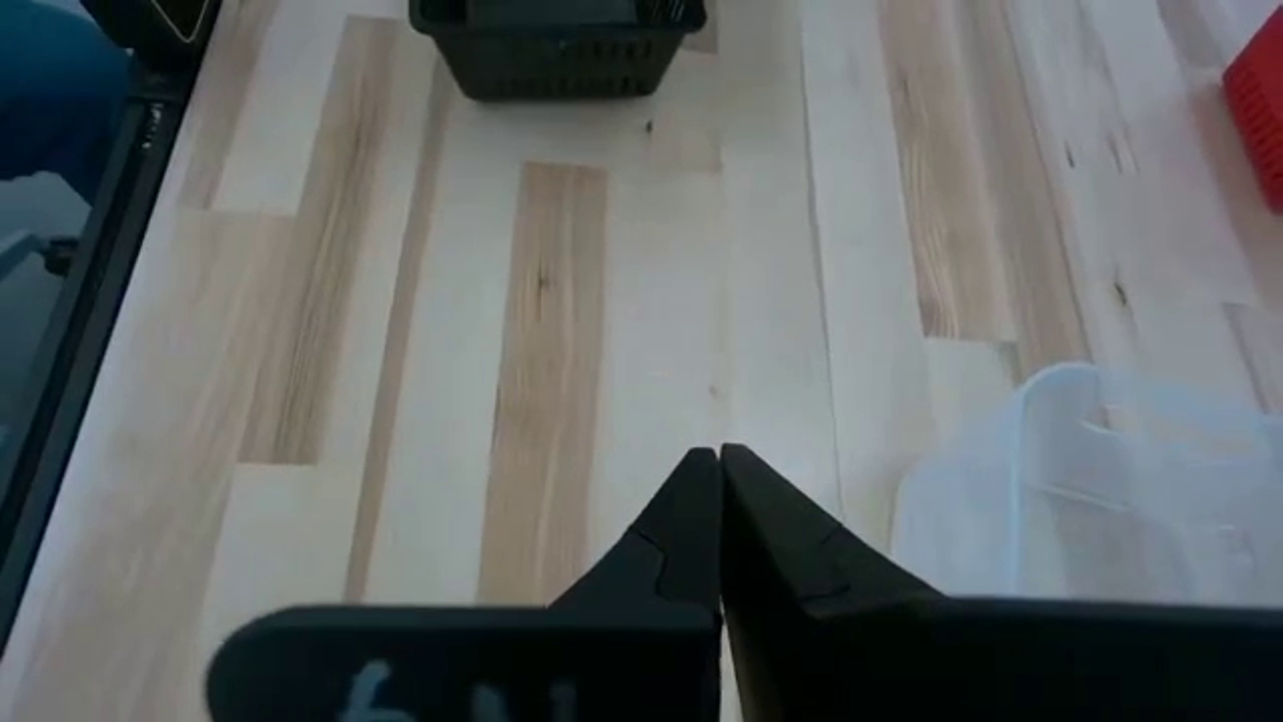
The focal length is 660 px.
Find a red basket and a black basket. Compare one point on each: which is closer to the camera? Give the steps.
Red basket: at (1253, 77), depth ≈ 34.1 cm
Black basket: at (518, 57), depth ≈ 26.8 cm
Depths: 26.8 < 34.1
Closer to the camera: black basket
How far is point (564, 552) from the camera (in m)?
0.23
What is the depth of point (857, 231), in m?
0.30
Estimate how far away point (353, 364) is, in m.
0.25
